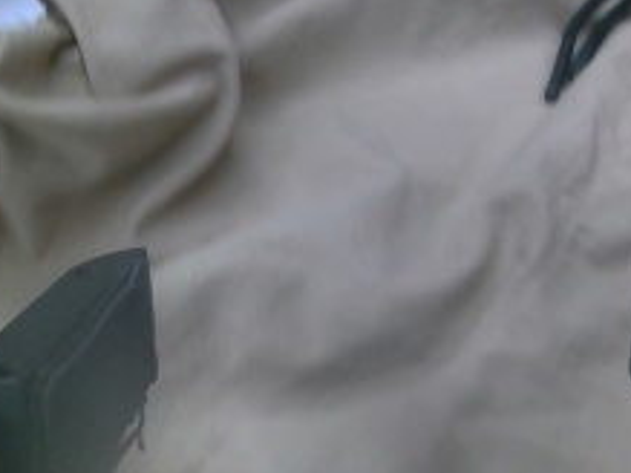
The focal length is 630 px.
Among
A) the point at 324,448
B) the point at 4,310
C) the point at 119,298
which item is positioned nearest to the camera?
the point at 119,298

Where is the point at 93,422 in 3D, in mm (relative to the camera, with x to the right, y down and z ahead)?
(-28, 23, 78)

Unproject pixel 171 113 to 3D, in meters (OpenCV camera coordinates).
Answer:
(-0.043, -0.037, 0.190)

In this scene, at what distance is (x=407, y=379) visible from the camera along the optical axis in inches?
7.30

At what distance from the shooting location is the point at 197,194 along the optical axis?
221mm

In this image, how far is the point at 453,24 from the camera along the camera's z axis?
276mm

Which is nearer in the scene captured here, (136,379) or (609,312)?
(136,379)

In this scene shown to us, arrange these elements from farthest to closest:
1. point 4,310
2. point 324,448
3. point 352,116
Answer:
point 352,116 → point 4,310 → point 324,448

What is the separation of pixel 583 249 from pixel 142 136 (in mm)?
143

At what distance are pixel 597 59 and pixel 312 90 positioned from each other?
0.379 feet

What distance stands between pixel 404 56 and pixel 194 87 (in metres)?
0.113

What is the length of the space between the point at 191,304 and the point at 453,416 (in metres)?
0.088

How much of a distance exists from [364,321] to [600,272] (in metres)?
0.077

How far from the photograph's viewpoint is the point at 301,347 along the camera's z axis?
0.193 meters

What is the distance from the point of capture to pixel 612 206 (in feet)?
0.664

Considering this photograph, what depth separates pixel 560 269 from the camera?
0.199 meters

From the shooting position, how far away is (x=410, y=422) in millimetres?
178

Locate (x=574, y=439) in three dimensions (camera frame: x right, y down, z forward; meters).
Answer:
(0.073, 0.057, 0.172)

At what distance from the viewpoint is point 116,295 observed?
0.279 ft

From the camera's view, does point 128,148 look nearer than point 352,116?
Yes

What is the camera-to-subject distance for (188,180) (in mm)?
208

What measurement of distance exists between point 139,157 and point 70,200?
2.5 cm
